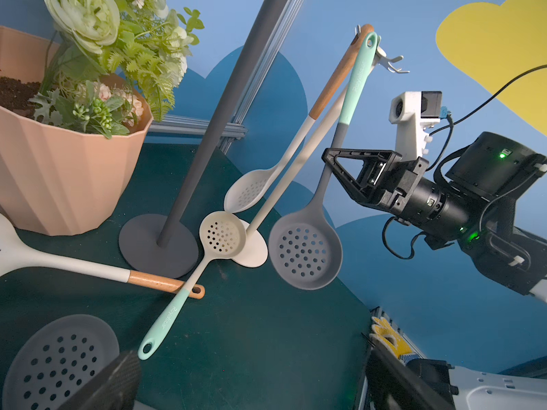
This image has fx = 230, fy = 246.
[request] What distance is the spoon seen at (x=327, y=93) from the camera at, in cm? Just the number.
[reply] 35.0
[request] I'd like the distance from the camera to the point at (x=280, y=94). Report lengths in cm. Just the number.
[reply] 70.6
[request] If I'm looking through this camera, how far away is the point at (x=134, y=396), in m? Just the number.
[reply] 0.084
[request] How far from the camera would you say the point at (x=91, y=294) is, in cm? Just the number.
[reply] 27.7
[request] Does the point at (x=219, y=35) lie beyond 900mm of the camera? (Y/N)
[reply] N
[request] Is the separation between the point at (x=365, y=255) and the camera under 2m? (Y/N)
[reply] Y
